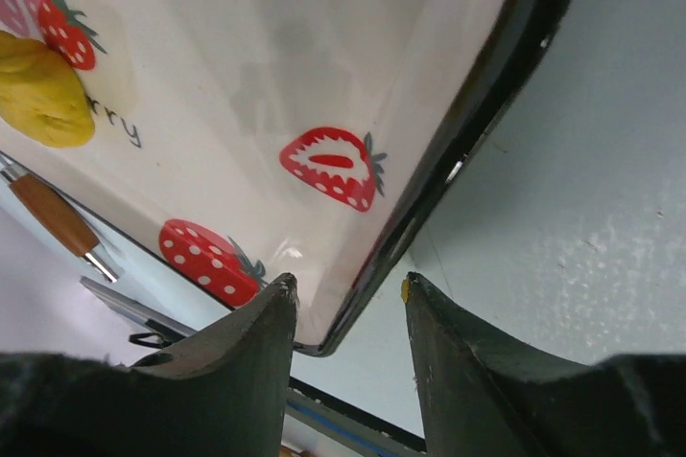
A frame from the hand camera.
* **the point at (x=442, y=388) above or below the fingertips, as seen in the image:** below
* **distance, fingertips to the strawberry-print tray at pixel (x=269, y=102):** 6.6 centimetres
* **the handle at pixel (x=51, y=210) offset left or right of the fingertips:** 25.1 centimetres left
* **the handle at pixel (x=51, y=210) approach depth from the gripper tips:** 14.8 centimetres
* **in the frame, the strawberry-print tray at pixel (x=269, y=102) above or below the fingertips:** above
